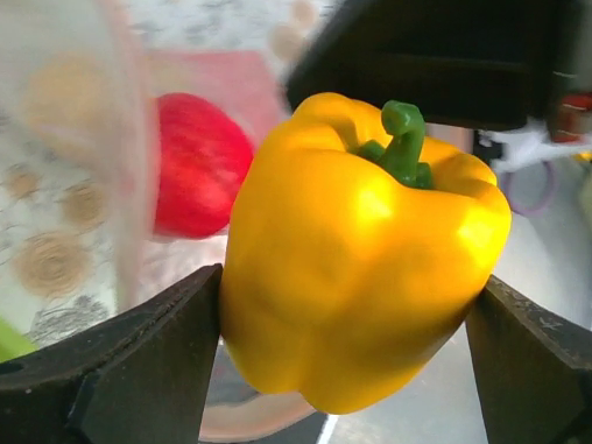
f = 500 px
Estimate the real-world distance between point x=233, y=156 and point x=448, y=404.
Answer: 36.9cm.
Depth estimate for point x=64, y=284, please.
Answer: 33.3cm.
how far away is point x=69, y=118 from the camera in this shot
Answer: 34.6cm.
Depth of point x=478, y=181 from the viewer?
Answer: 11.8cm.
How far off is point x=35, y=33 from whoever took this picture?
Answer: 34.0cm.
